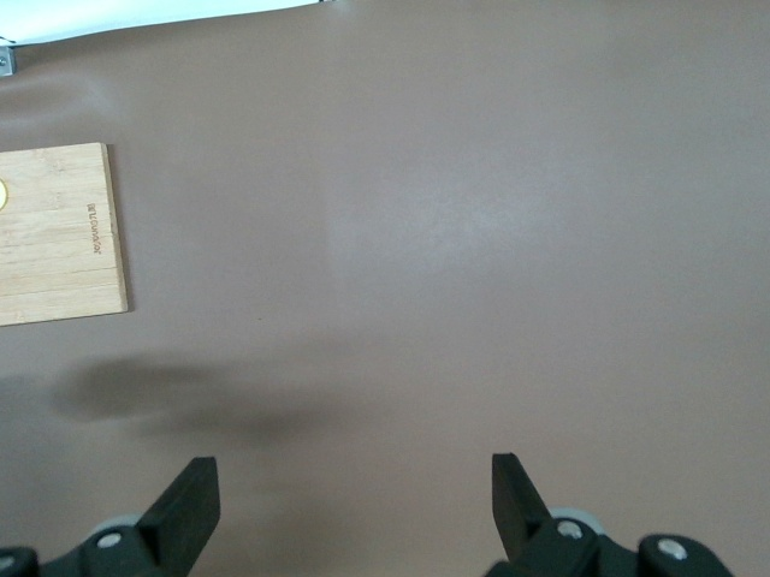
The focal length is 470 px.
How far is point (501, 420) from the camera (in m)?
0.673
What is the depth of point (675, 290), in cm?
66.6
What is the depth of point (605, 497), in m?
0.680
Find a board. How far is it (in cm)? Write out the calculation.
Pixel: (60, 243)
Opposite edges: (45, 148), (64, 317)
Span in the image = sqrt((64 - 45)^2 + (317 - 148)^2) = 170 px
Actual span ≈ 23.6 cm
Depth = focal length * actual span / span in the image = 470 * 23.6 / 170 = 65.2 cm
